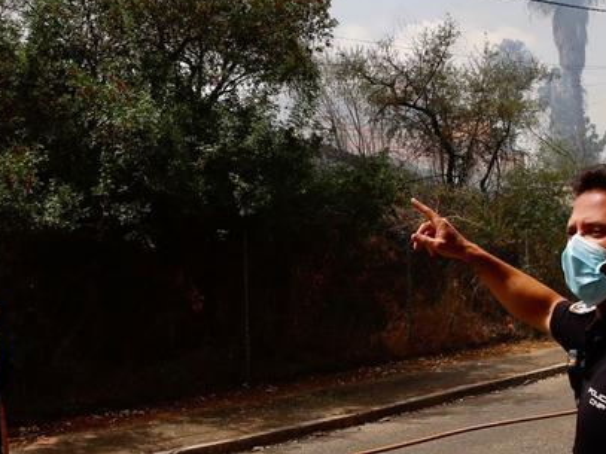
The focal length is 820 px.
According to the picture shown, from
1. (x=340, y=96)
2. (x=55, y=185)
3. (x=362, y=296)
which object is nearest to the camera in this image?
(x=55, y=185)

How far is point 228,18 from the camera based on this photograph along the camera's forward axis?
36.7 ft

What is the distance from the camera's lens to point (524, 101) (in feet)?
68.7

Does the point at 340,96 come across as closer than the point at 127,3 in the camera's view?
No

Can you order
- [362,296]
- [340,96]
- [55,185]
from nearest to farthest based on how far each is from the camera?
[55,185]
[362,296]
[340,96]

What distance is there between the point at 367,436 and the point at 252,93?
16.9 feet

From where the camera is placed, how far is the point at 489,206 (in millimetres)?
19470

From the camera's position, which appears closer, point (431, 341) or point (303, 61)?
point (303, 61)

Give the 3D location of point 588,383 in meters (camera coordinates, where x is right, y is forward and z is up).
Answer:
(0.72, 2.14, -0.39)

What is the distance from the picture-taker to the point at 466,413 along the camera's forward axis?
10472mm

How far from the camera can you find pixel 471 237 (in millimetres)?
18528

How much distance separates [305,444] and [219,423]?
128 centimetres

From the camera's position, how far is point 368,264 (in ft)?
50.4

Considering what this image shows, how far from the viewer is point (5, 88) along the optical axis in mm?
9953

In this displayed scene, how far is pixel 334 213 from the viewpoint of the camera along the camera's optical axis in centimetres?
1371

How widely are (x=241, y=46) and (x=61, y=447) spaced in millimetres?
5970

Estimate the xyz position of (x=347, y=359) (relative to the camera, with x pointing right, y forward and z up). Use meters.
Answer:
(0.74, 14.23, -2.25)

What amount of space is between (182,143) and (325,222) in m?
4.25

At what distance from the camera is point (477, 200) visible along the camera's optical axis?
19.4 m

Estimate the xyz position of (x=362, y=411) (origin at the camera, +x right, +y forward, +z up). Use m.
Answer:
(0.72, 10.33, -2.27)

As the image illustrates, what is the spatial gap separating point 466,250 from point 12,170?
7.38m

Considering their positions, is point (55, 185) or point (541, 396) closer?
point (55, 185)

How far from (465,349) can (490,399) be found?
5.34 m
